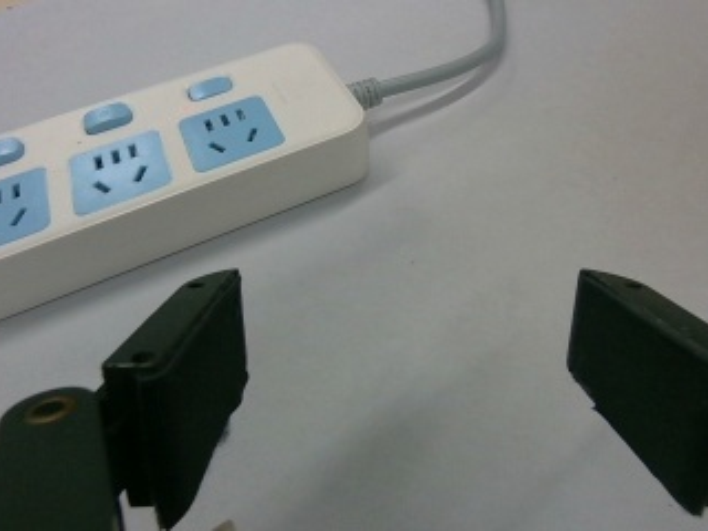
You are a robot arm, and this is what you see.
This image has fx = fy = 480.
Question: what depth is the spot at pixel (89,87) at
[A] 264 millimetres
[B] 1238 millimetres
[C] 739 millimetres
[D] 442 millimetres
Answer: [A] 264 millimetres

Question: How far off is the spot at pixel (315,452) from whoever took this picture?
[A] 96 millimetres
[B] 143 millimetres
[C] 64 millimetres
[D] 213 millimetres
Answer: [B] 143 millimetres

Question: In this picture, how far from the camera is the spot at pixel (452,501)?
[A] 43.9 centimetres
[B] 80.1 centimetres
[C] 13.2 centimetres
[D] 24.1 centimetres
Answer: [C] 13.2 centimetres

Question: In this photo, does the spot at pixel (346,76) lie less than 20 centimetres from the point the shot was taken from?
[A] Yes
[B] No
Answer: [B] No

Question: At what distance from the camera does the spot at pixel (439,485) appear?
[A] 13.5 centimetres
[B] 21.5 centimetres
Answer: [A] 13.5 centimetres

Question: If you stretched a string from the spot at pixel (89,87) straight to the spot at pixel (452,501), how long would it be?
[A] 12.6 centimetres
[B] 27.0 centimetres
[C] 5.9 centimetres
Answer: [B] 27.0 centimetres

